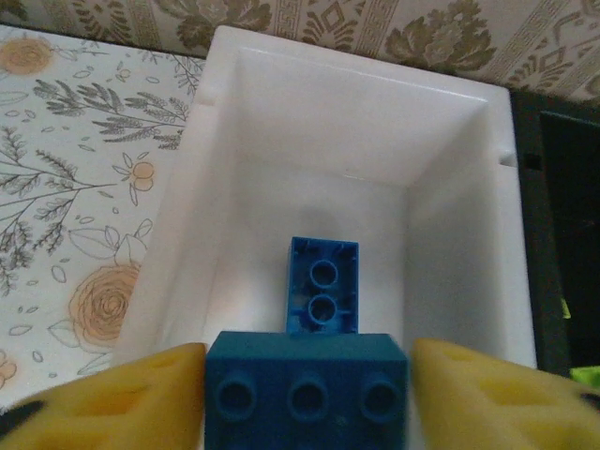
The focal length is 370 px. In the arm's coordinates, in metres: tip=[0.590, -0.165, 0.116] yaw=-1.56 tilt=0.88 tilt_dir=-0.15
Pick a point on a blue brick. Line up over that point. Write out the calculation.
Blue brick: pixel (305, 374)
Spot straight below the gripper: (310, 359)
Offset right in the picture ≈ -0.004 m
Offset up in the picture ≈ -0.004 m
Picture right, in the arm's axes = (cos(yaw), sin(yaw)) = (cos(-1.56), sin(-1.56)) = (0.011, -1.000)
Picture up, in the arm's axes = (-sin(yaw), cos(yaw)) = (1.000, 0.011)
Move = offset right · picture right + offset up · picture up = -0.004 · (0.011, -1.000) + (-0.004) · (1.000, 0.011) = (-0.004, 0.004) m
Goal = tip + move = (0.590, -0.165) + (-0.004, 0.004) = (0.586, -0.161) m
Length of the move = √((-0.004)² + 0.004²) = 0.006 m
Lined up before moving (within 0.02 m)? 0.006 < 0.02, so yes
